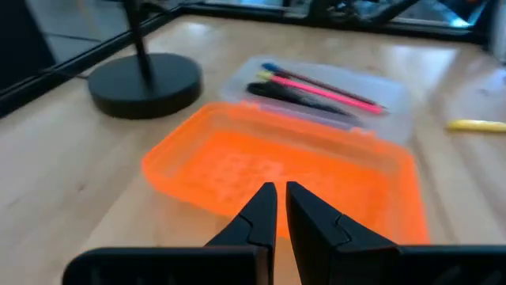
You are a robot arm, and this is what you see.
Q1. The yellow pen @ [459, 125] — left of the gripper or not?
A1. No.

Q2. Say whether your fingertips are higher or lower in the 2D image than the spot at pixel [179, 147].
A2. The fingertips are lower in the 2D image.

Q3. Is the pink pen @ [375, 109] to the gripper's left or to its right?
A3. Right!

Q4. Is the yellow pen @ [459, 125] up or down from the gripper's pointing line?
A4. It's down in the gripper's frame.

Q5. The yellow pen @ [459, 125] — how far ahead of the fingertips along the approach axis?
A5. About 214 mm along the axis.

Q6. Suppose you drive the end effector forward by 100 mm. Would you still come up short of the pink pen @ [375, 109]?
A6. Yes.

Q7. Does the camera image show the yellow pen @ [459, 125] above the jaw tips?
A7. Yes.

